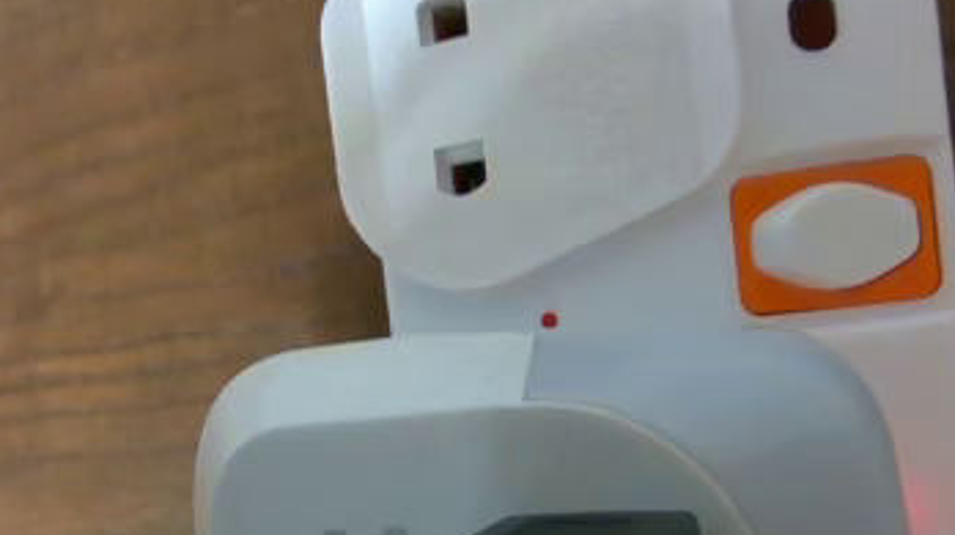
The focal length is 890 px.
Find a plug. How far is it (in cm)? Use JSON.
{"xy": [528, 12], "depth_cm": 10.1}
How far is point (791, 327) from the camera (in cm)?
9.7
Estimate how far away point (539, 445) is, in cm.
7.6
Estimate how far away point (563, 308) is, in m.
0.105
